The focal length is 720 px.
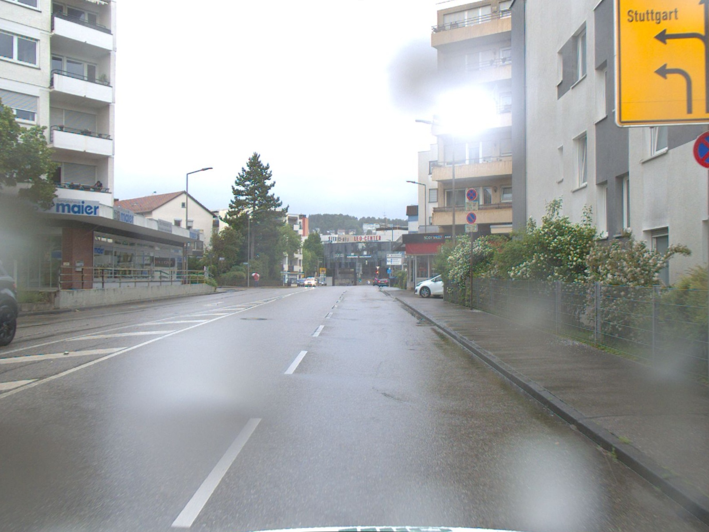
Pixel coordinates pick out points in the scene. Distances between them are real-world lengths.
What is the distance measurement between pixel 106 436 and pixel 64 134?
33719 mm

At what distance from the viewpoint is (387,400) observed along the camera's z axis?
840 centimetres

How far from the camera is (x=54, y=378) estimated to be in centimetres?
952

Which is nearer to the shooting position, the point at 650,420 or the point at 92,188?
the point at 650,420

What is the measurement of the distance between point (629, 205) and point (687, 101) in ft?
30.6

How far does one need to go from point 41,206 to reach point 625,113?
27.3 m

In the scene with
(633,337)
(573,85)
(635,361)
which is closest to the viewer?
(573,85)

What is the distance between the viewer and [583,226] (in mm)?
19852

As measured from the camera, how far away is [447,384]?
959cm

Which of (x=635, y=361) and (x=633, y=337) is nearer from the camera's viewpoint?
(x=635, y=361)

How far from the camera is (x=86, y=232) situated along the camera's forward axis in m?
33.8

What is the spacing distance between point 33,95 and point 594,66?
113 feet

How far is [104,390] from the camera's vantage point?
28.7 ft

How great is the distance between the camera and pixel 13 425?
6.86m

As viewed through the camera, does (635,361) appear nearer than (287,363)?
Yes

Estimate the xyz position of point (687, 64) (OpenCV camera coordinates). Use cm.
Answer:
(357, -206, 765)

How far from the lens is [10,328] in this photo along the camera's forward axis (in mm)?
13198

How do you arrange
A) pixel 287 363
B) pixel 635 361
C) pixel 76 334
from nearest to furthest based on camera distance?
pixel 635 361
pixel 287 363
pixel 76 334

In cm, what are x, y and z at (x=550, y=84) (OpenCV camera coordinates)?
(220, -194, 801)

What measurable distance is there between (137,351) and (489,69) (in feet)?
24.9

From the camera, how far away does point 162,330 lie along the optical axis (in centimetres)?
1612

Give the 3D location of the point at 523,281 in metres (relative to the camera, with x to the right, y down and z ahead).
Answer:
(4.42, 0.39, 18.73)

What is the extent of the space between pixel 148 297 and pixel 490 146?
2286 centimetres
